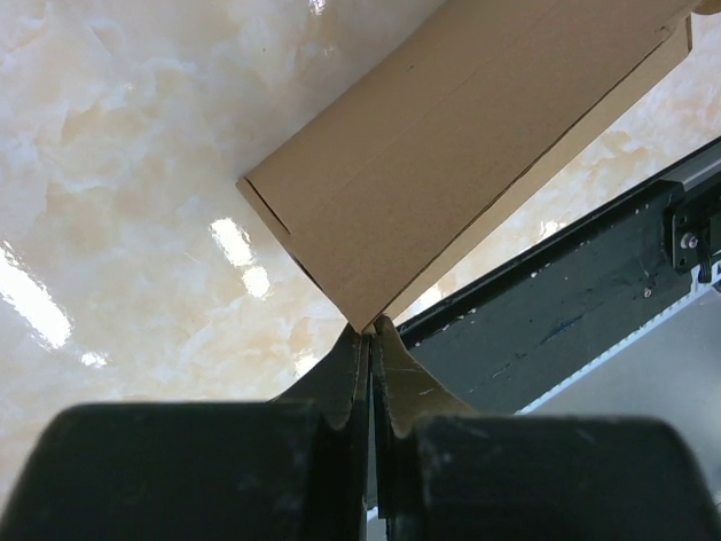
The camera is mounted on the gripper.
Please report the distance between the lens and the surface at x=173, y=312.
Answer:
9.2 inches
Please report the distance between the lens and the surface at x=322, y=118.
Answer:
8.4 inches
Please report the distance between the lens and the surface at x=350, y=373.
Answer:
3.7 inches
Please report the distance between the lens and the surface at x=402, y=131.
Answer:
6.2 inches
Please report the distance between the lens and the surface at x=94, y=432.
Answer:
1.3 inches
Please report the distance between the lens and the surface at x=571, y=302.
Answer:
13.5 inches
